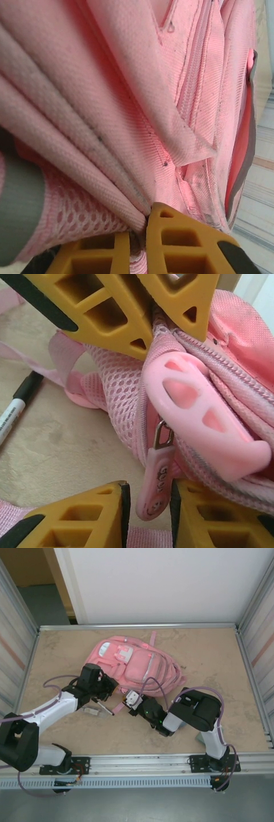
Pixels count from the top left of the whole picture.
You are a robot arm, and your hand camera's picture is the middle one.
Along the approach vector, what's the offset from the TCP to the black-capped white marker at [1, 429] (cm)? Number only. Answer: 6.3
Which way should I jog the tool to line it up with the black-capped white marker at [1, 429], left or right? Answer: left
